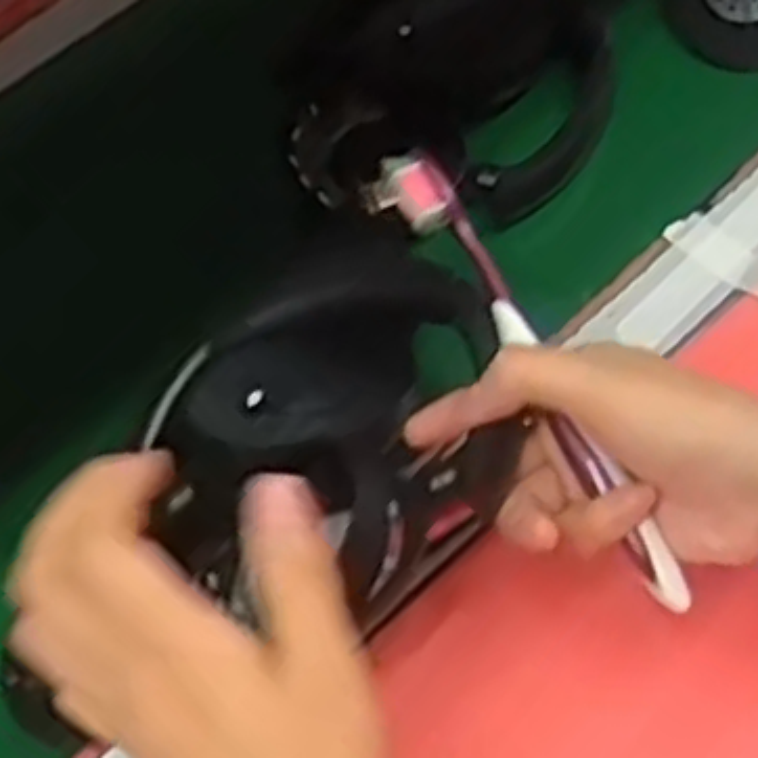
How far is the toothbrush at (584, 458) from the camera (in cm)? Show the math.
Edge pixels: (380, 162), (691, 598)
Real size across the line of sight ≈ 18.4 cm
Size in the image = √((691 − 380)² + (598 − 162)²) = 536 px
Focal length ≈ 1260 px
Distance from the camera = focal length × real size ÷ size in the image = 1260 × 18.4 ÷ 536 = 43.3 cm
